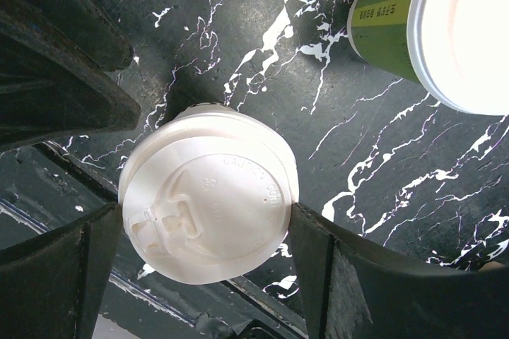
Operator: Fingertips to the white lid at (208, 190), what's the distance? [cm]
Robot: 1.8
